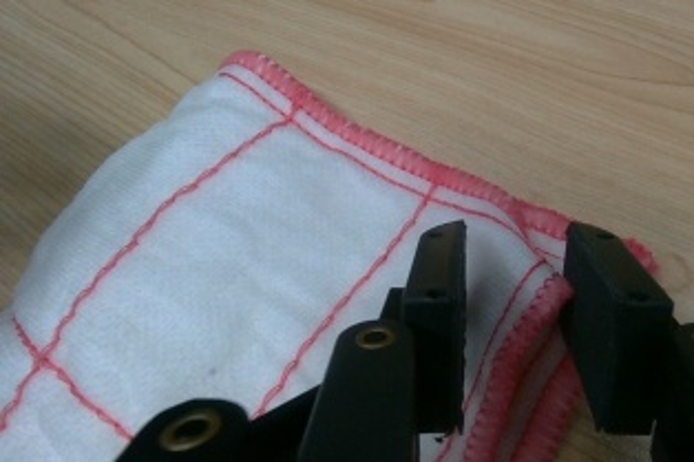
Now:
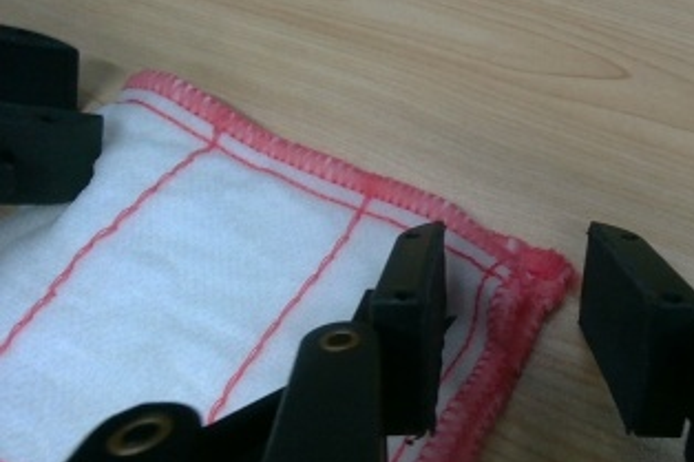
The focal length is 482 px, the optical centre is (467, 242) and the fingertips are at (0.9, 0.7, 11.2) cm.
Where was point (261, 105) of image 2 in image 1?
[351, 94]
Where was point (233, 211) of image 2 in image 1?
[309, 185]
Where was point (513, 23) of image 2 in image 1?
[595, 29]
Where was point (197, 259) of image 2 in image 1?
[275, 226]
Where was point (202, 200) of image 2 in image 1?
[280, 170]
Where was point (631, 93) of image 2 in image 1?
out of view
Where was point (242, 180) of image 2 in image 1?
[317, 157]
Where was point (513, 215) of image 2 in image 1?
[595, 209]
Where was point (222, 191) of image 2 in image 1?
[298, 165]
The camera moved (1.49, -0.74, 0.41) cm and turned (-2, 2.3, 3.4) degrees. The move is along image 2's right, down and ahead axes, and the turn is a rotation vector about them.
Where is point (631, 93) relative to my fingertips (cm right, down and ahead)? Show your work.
Match in image 1: out of view, so can't triangulate
Depth ≈ 13.9 cm
Right of the camera = (x - centre x) × depth / focal length = (631 - 467) × 13.9 / 482 = 4.7 cm
Down from the camera = (y - centre y) × depth / focal length = (93 - 242) × 13.9 / 482 = -4.3 cm
From the fingertips = (right, down, depth) - fingertips = (4.7, -4.3, 13.9) - (0.9, 0.7, 11.2) = (3.8, -5.0, 2.7) cm
Between the fingers? no
